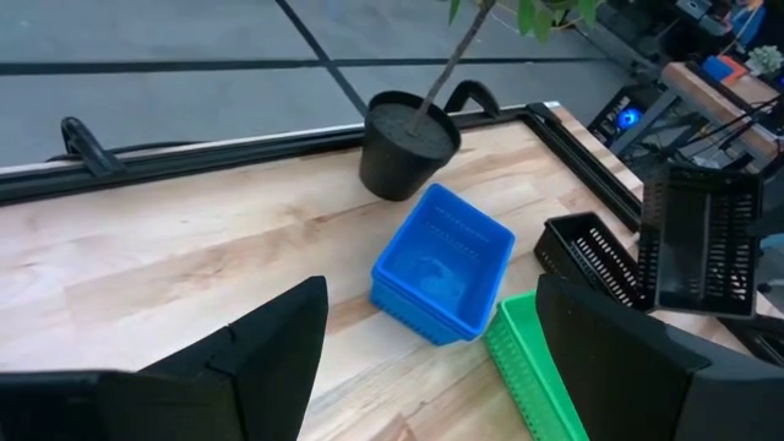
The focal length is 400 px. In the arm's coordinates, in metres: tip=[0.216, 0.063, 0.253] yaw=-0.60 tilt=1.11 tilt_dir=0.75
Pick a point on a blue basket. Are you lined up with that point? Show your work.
Blue basket: pixel (436, 275)
Going straight down, the gripper lands: below the picture
Error right in the picture ~ 0.148 m
Error up in the picture ~ 0.196 m
Picture right, in the arm's axes = (cos(yaw), sin(yaw)) = (cos(-0.60), sin(-0.60)) = (0.825, -0.565)
Picture up, in the arm's axes = (-sin(yaw), cos(yaw)) = (0.565, 0.825)
Move = error right * picture right + error up * picture up = 0.148 * (0.825, -0.565) + 0.196 * (0.565, 0.825) = (0.233, 0.078) m
Target = tip + move = (0.216, 0.063) + (0.233, 0.078) = (0.449, 0.141) m
Length of the move = sqrt(0.233**2 + 0.078**2) = 0.246 m
Lined up (within 0.02 m)? 0.246 >= 0.02, so no
